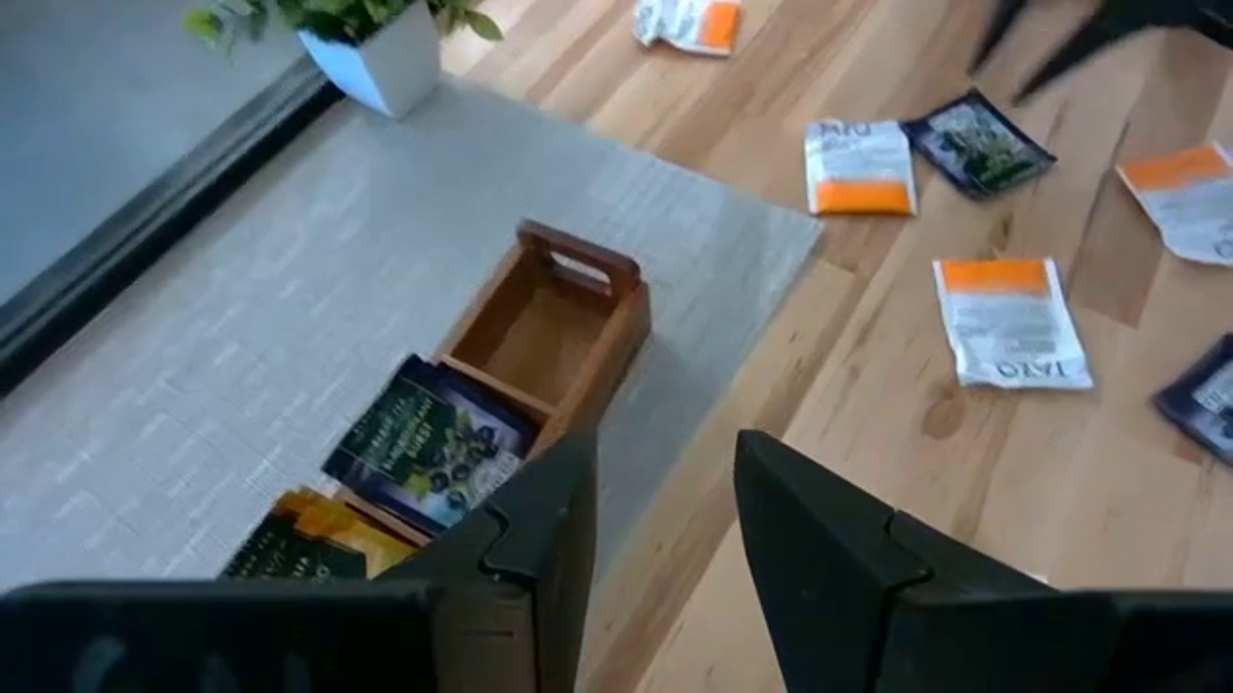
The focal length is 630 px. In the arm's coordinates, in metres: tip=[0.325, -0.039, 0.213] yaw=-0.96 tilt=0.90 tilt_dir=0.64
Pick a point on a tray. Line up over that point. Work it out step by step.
Tray: at (559, 328)
Where the gripper would land: (659, 628)
Gap right in the image: about -0.053 m
Gap up in the image: about 0.158 m
Image right, in the arm's axes = (cos(yaw), sin(yaw)) = (cos(-0.96), sin(-0.96)) = (0.574, -0.819)
Image up, in the arm's axes = (-sin(yaw), cos(yaw)) = (0.819, 0.574)
Move = gap right * image right + gap up * image up = -0.053 * (0.574, -0.819) + 0.158 * (0.819, 0.574) = (0.099, 0.134) m
New position = tip + move = (0.325, -0.039) + (0.099, 0.134) = (0.424, 0.095) m
Distance to move = sqrt(0.099^2 + 0.134^2) = 0.167 m
Lined up before the move (within 0.02 m)? 0.167 >= 0.02, so no
